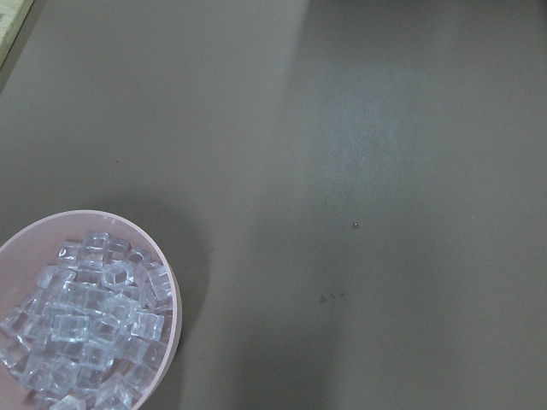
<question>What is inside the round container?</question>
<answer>Small clear cubes</answer>
<question>What's the length of the vector from pixel (156, 120) to the ice at pixel (77, 334)?</question>
<answer>10.8 inches</answer>
<question>Report the depth value at pixel (152, 272).</question>
<answer>15.1 inches</answer>
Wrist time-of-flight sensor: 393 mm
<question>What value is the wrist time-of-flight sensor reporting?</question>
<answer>The wrist time-of-flight sensor reads 393 mm.</answer>
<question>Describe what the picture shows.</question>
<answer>A round, pale pink container full of small clear cubes sits on a plain grey surface, with the edge of a light-coloured object in the top left corner.</answer>
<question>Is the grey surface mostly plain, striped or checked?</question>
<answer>Plain</answer>
